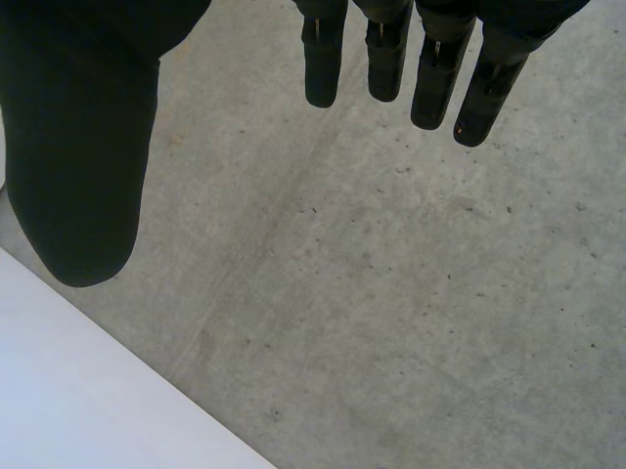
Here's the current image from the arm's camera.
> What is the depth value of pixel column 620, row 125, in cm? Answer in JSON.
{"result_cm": 62.5}
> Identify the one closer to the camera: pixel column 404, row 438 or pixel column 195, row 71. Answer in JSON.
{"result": "pixel column 404, row 438"}
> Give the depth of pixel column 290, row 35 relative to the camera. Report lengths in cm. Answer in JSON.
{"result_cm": 76.8}
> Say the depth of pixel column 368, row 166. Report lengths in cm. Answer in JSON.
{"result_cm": 70.6}
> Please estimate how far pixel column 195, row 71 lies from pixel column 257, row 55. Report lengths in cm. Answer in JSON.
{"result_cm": 13.9}
